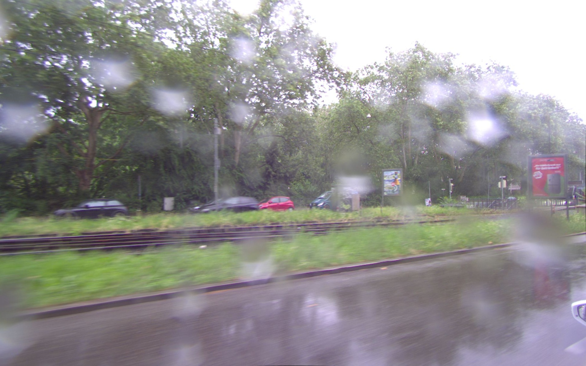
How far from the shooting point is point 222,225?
12638 millimetres

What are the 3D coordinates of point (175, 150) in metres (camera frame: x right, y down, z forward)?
(-10.00, -2.79, 25.17)

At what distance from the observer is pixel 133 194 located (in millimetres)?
25016

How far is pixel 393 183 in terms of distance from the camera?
22191 mm

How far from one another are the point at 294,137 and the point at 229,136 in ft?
22.2

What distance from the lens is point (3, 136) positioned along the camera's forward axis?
719 inches

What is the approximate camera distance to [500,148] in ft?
184

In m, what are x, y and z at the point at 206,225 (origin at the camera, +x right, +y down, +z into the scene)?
(-3.64, 1.61, 12.36)

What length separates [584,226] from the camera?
40.5 ft

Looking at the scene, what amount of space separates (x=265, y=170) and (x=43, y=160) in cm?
1700

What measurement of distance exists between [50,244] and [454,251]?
10739 mm

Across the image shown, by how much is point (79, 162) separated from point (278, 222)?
15777 millimetres

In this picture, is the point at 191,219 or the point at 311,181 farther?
the point at 311,181

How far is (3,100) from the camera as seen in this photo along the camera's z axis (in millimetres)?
22909

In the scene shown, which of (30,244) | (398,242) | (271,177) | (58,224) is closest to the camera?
(398,242)

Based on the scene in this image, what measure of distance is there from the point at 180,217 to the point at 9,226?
5629 mm

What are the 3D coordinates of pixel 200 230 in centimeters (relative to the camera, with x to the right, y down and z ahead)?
(-389, 177, 1235)

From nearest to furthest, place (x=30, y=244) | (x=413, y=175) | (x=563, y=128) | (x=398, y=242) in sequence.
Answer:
(x=398, y=242), (x=30, y=244), (x=413, y=175), (x=563, y=128)

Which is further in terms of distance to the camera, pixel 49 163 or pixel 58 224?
pixel 49 163

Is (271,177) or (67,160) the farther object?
(271,177)

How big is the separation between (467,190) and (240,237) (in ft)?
187

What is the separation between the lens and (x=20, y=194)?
21.3 m

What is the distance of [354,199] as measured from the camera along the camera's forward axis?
20.3 meters
